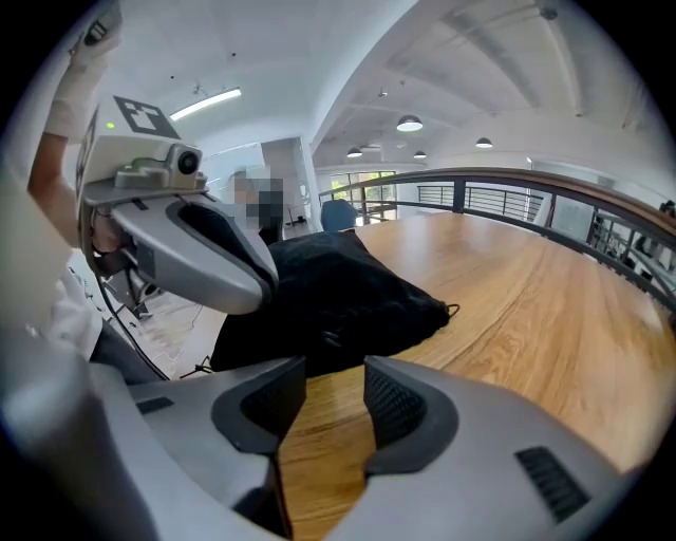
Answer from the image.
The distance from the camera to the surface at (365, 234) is 49.2 cm.
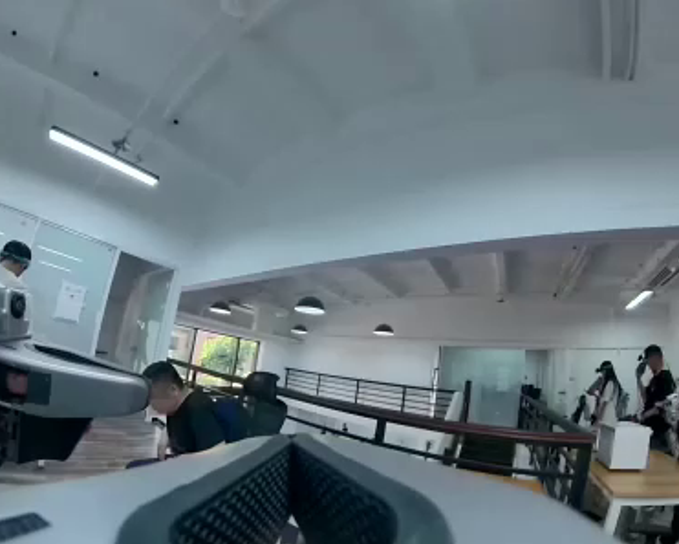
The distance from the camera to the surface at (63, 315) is 232.1 cm.
